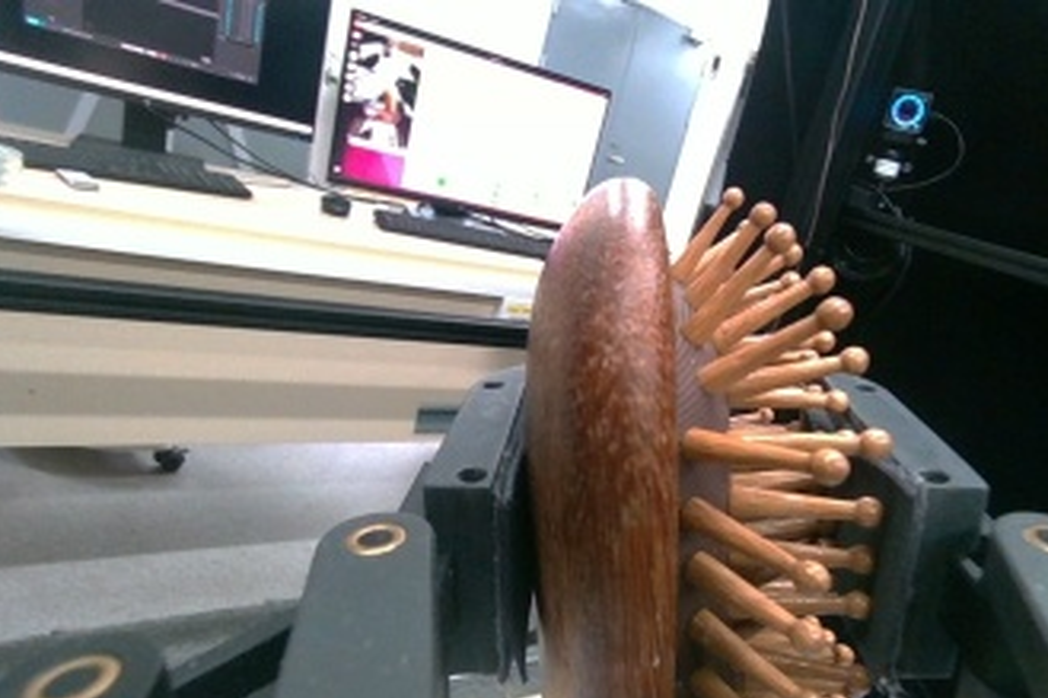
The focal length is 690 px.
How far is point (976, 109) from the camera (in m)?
1.216
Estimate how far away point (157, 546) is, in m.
1.462
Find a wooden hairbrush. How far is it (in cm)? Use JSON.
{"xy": [645, 603], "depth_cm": 7.5}
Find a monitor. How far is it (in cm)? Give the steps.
Location: (463, 135)
Endpoints: (339, 94), (589, 157)
Size in the image = sqrt((589 - 339)**2 + (157 - 94)**2) = 258 px
Real size ~ 59.3 cm
Depth = focal length * real size / size in the image = 690 * 59.3 / 258 = 158.6 cm
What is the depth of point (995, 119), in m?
1.188
